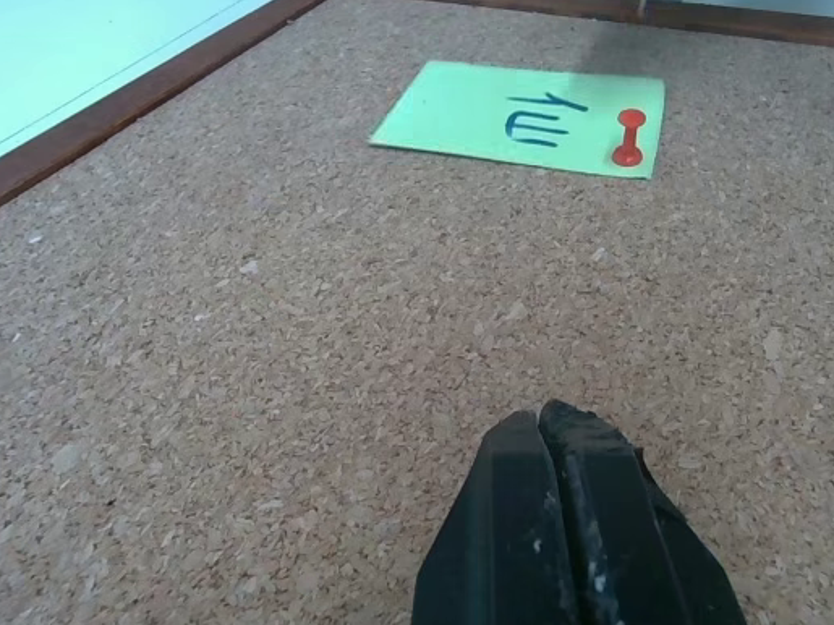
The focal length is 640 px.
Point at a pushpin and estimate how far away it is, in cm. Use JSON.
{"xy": [629, 138], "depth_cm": 15.8}
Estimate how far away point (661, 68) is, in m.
0.197
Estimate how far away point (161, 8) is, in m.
0.285
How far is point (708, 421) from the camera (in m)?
0.108
